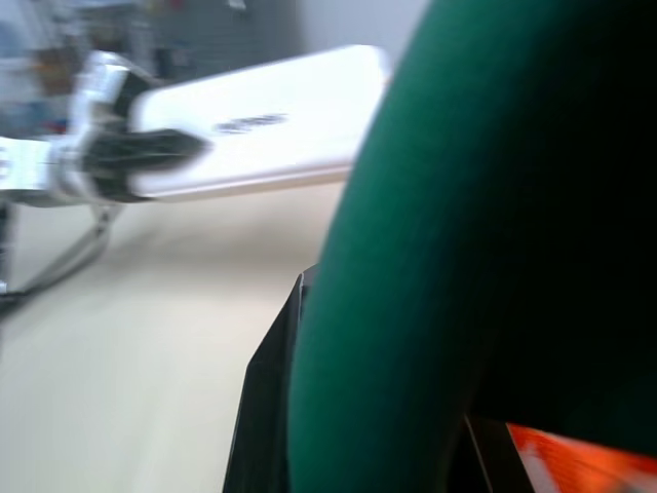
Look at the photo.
Question: How much distance separates the camera from the spot at pixel (132, 176) (m)?
Answer: 0.281 m

Question: How much distance separates the camera from the spot at pixel (333, 465) (m)?
Answer: 0.050 m

Question: How much distance separates the camera from the spot at pixel (474, 47) (m)?
Answer: 0.048 m

Question: How much distance separates the camera from the spot at pixel (528, 104) (m)?
Answer: 0.046 m

Question: How much distance separates the camera from the spot at pixel (384, 294) (m)?
Answer: 0.049 m

